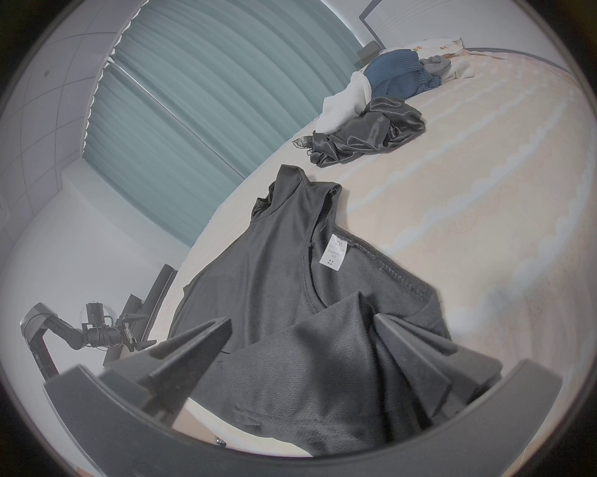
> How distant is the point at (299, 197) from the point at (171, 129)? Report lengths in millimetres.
1956
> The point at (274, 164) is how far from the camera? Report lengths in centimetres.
78.1
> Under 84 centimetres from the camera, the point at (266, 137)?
No.
